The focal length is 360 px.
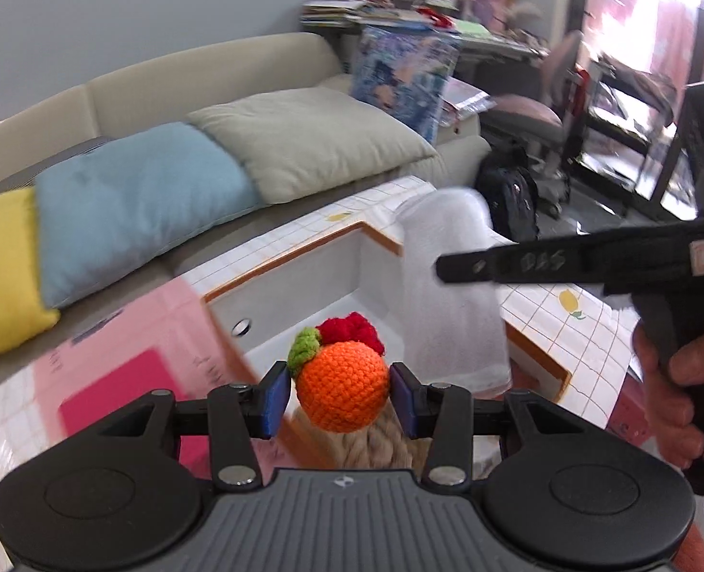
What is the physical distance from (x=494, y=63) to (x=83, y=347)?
225.4cm

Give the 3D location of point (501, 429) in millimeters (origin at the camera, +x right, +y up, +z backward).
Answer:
(43, -41, -90)

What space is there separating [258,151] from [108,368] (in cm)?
45.4

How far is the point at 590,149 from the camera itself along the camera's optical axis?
1829 millimetres

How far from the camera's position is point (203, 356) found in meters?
0.415

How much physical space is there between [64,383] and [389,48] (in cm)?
108.0

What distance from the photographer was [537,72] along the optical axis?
1.488 m

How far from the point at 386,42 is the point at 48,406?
1142mm

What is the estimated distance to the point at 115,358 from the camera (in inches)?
15.58

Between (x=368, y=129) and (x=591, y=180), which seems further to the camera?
(x=591, y=180)

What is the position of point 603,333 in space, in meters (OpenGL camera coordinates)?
(0.395, -0.074, -0.456)

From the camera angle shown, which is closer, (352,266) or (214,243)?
(352,266)

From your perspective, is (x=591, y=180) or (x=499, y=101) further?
(x=591, y=180)

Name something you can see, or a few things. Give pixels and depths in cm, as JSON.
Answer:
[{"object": "pink sheet", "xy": [150, 350], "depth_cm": 28.0}, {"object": "white open box", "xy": [304, 297], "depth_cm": 43.6}, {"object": "crocheted orange ball", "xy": [342, 386], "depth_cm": 13.2}, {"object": "red tuft", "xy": [352, 331], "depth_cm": 15.7}, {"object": "green leaf tuft", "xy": [304, 348], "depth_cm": 14.5}]

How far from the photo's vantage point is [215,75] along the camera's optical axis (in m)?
1.022

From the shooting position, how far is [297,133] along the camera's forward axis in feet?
2.157

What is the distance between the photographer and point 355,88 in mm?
976

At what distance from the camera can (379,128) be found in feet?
2.427
